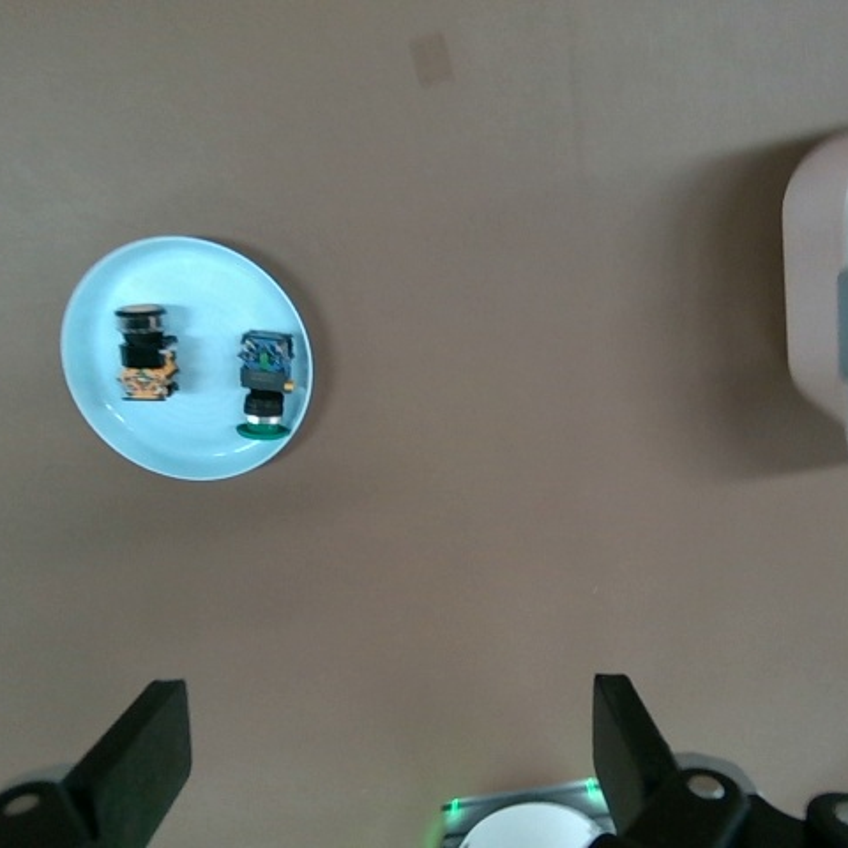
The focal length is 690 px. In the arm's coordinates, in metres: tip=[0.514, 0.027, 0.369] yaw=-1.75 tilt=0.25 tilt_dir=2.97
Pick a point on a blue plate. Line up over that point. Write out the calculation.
Blue plate: at (214, 292)
Spot straight below the gripper: (423, 346)
Offset right in the image ≈ -0.154 m
Offset up in the image ≈ 0.045 m
Image right, in the arm's axes = (cos(yaw), sin(yaw)) = (cos(-1.75), sin(-1.75)) = (-0.178, -0.984)
Image up, in the arm's axes = (-sin(yaw), cos(yaw)) = (0.984, -0.178)
Move = offset right × image right + offset up × image up = -0.154 × (-0.178, -0.984) + 0.045 × (0.984, -0.178) = (0.072, 0.144) m
New position = tip + move = (0.514, 0.027) + (0.072, 0.144) = (0.586, 0.171) m
Distance to move = √(0.072² + 0.144²) = 0.161 m
Lined up before moving (within 0.02 m)? 0.161 ≥ 0.02, so no
